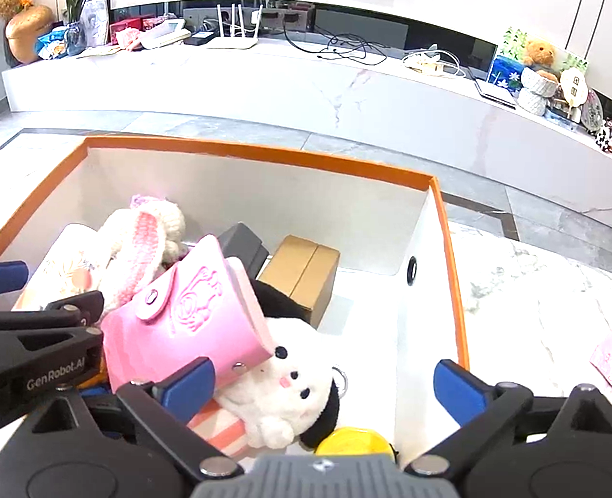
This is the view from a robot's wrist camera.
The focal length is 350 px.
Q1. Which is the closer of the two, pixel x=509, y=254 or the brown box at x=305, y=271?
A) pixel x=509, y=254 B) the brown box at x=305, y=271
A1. B) the brown box at x=305, y=271

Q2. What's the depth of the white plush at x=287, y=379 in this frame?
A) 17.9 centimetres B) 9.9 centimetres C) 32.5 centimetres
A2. A) 17.9 centimetres

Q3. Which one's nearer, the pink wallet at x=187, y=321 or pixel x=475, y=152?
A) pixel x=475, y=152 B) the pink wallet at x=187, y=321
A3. B) the pink wallet at x=187, y=321

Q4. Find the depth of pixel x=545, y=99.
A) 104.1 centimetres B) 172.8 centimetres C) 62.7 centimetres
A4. A) 104.1 centimetres

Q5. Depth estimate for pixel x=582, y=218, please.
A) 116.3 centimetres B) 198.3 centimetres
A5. A) 116.3 centimetres

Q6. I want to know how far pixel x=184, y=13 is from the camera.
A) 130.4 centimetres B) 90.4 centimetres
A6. A) 130.4 centimetres

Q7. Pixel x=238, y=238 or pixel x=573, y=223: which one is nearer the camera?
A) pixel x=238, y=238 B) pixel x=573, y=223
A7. A) pixel x=238, y=238

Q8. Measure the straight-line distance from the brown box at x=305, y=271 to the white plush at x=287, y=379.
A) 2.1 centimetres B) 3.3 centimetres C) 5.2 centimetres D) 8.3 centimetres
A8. D) 8.3 centimetres

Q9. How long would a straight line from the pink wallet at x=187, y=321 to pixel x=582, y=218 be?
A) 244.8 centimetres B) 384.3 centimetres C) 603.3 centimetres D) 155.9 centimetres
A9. D) 155.9 centimetres

